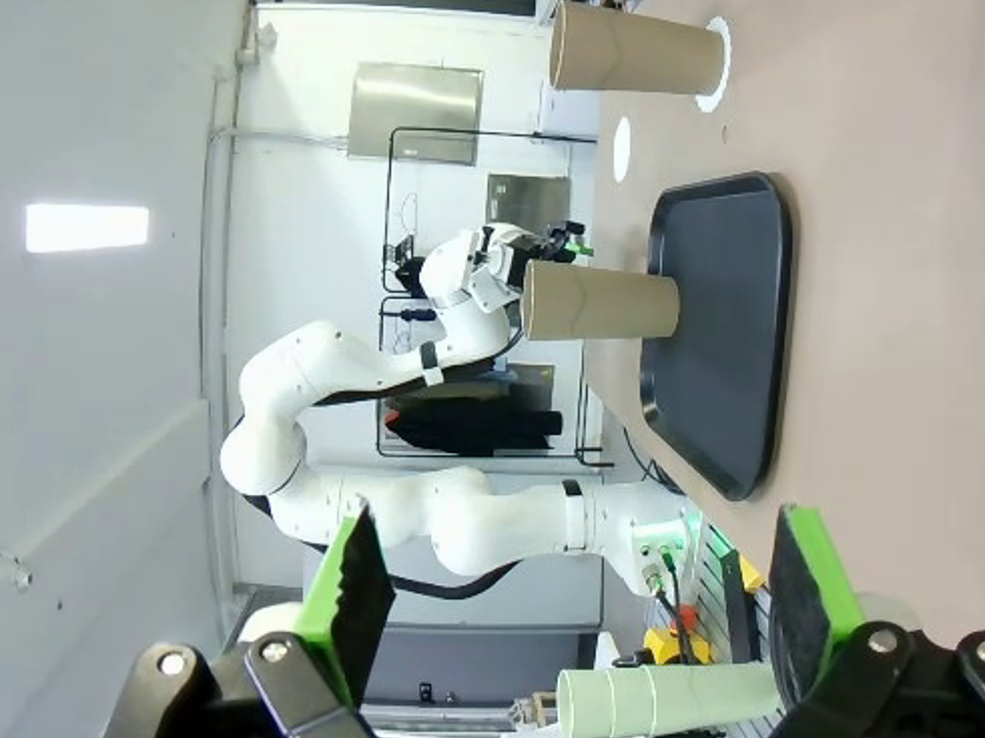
Q: I'd like to know the width of the tall smooth tan cup at <570, 303>. (in centimeters)
A: About 7.0 centimetres across.
Q: how long the tall smooth tan cup at <570, 303> is (centimeters)?
A: 16.2 centimetres.
Q: Estimate the distance from the camera to the tall smooth tan cup at <570, 303>. (in centimeters)
A: Its depth is about 72.4 centimetres.
Q: Let me know the depth of the black tray. (in centimeters)
A: About 65.2 centimetres from the camera.
